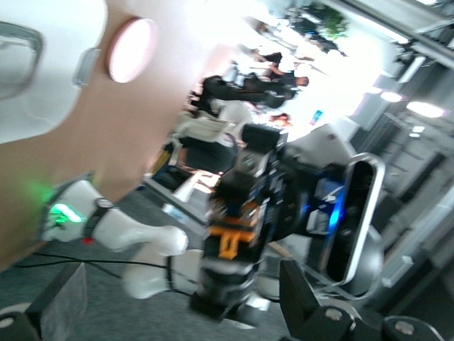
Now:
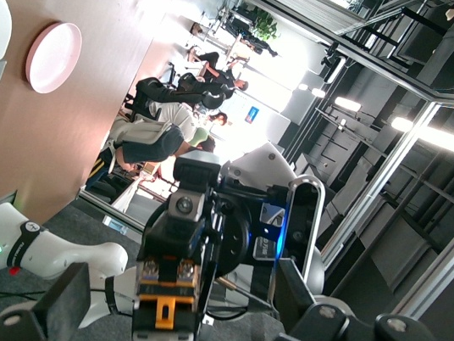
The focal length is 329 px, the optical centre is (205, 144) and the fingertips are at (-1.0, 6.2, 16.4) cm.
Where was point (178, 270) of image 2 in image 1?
[240, 211]
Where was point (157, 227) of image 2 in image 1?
[225, 177]
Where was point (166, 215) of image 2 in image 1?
[232, 171]
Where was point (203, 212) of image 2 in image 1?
[265, 171]
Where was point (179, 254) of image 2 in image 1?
[241, 198]
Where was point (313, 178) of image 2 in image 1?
[373, 157]
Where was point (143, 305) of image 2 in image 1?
[210, 238]
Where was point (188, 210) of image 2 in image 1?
[251, 167]
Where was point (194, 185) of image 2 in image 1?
[260, 148]
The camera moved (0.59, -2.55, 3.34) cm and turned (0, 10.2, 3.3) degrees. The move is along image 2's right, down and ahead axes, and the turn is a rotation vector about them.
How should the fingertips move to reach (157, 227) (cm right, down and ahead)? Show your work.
Same point in image 1: (225, 177)
Lens distortion: small
Without the rotation = (225, 177) rotated by (0, -10.2, -3.3) degrees = (168, 178)
Parallax in y = 178 - 227 = -49 px
Pixels from centre = 178 - 144 = 34 px
Depth = (focal length · move down - pixels from centre · move ahead) / parallax = (329 · (-2.55) - 34 · 3.34) / (-49) = (-838.95 - 113.56) / (-49) = -952.51 / (-49) = 19.4 cm
Right of the camera = (x - centre x) · depth / focal length = (157 - 205) · 19.4 / 329 = -2.8 cm
Down from the camera = (y - centre y) · depth / focal length = (227 - 144) · 19.4 / 329 = 4.9 cm
From the fingertips = (right, down, depth) - fingertips = (-2.8, 4.9, 19.4) - (-1.0, 6.2, 16.4) = (-1.8, -1.3, 3.0) cm
Would closing now pinch that exact spot? no
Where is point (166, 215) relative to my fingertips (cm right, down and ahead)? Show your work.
Same point in image 1: (232, 171)
Lens distortion: small
Without the rotation = (232, 171) rotated by (0, -10.2, -3.3) degrees = (175, 171)
Parallax in y = 171 - 215 = -44 px
Pixels from centre = 171 - 144 = 27 px
Depth = (focal length · move down - pixels from centre · move ahead) / parallax = (329 · (-2.55) - 27 · 3.34) / (-44) = (-838.95 - 90.18) / (-44) = -929.13 / (-44) = 21.1 cm
Right of the camera = (x - centre x) · depth / focal length = (166 - 205) · 21.1 / 329 = -2.5 cm
Down from the camera = (y - centre y) · depth / focal length = (215 - 144) · 21.1 / 329 = 4.6 cm
From the fingertips = (right, down, depth) - fingertips = (-2.5, 4.6, 21.1) - (-1.0, 6.2, 16.4) = (-1.5, -1.6, 4.7) cm
Would closing now pinch that exact spot? no
